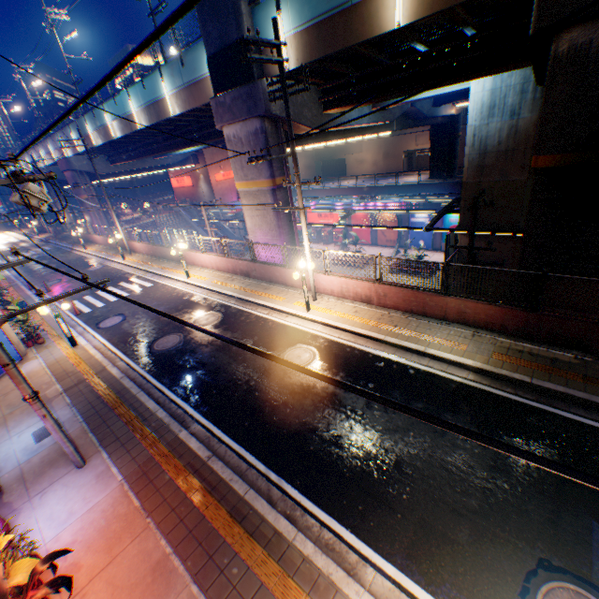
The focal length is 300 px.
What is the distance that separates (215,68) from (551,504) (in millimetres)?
19535

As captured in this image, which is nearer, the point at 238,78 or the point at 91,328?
the point at 238,78

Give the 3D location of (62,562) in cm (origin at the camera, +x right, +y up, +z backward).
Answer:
(-453, -502, -572)

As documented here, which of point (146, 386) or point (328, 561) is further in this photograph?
point (146, 386)

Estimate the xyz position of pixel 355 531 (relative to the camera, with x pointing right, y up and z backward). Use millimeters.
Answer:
(1048, -4360, -5637)

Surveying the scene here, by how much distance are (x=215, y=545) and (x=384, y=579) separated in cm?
303

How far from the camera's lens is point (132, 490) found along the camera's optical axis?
680 centimetres

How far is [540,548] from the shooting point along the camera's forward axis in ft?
16.4

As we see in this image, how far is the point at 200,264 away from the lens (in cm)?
2067

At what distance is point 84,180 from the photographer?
35188 millimetres

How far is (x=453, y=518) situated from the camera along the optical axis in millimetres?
5578

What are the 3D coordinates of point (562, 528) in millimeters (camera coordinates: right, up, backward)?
(4584, -3981, -5211)

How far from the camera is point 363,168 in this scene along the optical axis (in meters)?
55.8

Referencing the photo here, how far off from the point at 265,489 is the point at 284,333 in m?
6.18

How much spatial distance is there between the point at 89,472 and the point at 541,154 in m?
14.7

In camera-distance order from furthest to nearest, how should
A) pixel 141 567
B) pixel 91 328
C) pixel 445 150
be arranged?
1. pixel 445 150
2. pixel 91 328
3. pixel 141 567

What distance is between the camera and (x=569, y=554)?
4.90 m

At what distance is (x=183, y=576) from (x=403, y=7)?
15.8m

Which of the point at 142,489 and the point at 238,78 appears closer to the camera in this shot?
the point at 142,489

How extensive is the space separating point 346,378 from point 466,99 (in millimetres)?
28027

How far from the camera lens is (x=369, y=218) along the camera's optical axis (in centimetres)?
3641

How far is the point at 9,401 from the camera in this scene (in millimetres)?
10484

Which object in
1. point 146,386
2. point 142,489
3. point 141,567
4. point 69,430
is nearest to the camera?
point 141,567
